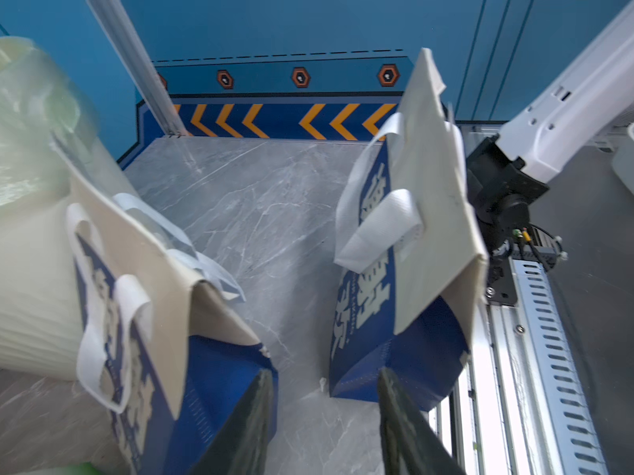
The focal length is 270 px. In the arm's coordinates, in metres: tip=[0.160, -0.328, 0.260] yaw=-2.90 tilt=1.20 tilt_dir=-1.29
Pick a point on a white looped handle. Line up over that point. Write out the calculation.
White looped handle: pixel (394, 220)
Where the gripper would land: (351, 450)
Gap right in the picture ≈ 0.041 m
Gap up in the picture ≈ 0.091 m
Picture right, in the arm's axes = (cos(yaw), sin(yaw)) = (cos(-2.90), sin(-2.90)) = (-0.971, -0.239)
Picture up, in the arm's axes = (-sin(yaw), cos(yaw)) = (0.239, -0.971)
Move = gap right · picture right + gap up · picture up = 0.041 · (-0.971, -0.239) + 0.091 · (0.239, -0.971) = (-0.018, -0.098) m
New position = tip + move = (0.160, -0.328) + (-0.018, -0.098) = (0.142, -0.426) m
Distance to move = √((-0.018)² + (-0.098)²) = 0.100 m
Lined up before the move (within 0.02 m)? 0.100 ≥ 0.02, so no
